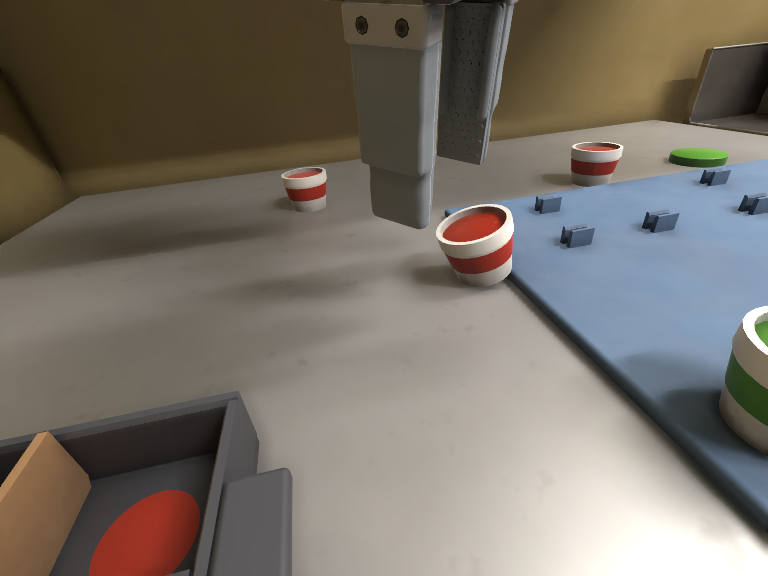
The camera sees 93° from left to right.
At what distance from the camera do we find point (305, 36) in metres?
0.462

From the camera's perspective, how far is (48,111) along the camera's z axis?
0.447 metres

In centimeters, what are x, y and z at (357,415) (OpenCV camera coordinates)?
(-1.1, 5.3, 15.1)

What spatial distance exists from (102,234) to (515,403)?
1.344ft

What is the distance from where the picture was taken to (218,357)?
19.0 cm

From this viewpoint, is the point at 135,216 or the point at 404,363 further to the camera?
the point at 135,216

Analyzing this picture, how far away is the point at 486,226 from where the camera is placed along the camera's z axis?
0.212m

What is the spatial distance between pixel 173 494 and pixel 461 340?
5.28 inches

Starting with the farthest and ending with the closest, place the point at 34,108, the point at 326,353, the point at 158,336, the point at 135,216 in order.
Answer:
the point at 34,108, the point at 135,216, the point at 158,336, the point at 326,353

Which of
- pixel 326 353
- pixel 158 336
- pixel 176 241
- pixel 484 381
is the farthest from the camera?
pixel 176 241

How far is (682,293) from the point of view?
0.190 metres

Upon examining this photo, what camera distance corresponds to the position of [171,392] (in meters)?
0.171

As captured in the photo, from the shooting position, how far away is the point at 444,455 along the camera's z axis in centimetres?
13.3

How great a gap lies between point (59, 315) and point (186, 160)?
33.7 centimetres

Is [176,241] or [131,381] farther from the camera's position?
[176,241]

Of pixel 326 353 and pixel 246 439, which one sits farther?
pixel 326 353

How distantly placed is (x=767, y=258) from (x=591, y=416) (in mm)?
173

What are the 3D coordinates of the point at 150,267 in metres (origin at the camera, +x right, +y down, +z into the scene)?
(-0.186, -0.016, 0.288)

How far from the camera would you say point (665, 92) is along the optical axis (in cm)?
60.1

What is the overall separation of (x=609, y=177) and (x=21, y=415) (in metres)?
0.465

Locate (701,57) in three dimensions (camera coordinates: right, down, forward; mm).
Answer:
(511, -371, 583)

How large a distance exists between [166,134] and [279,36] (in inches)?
7.73

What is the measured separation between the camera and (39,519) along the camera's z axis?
105 mm
